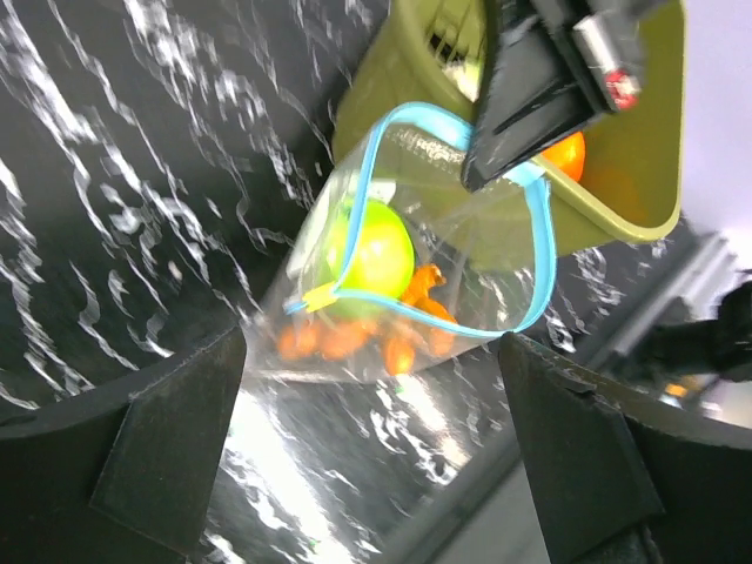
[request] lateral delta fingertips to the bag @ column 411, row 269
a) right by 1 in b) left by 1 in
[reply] a
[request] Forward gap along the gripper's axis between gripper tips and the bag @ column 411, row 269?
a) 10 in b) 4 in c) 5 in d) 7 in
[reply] c
